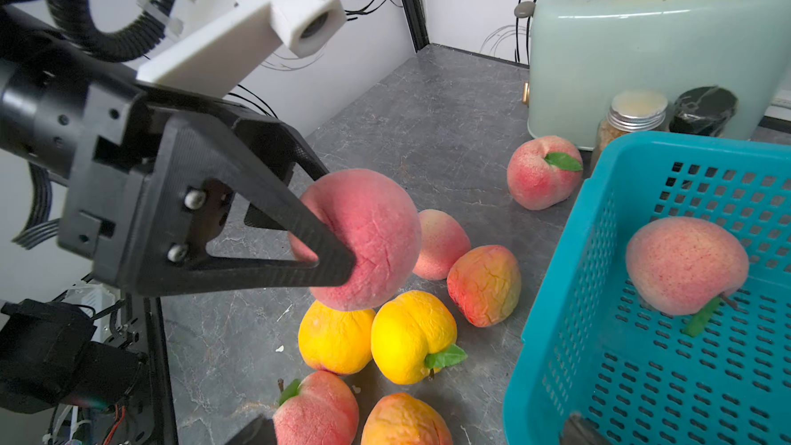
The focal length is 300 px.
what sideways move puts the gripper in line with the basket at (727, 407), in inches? Right 8.9 in
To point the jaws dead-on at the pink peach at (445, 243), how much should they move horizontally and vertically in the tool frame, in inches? Right 1.0 in and down 2.3 in
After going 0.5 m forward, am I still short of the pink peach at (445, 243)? Nope
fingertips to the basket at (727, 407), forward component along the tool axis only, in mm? 81 mm
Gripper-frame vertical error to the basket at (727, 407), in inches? Down 4.7 in
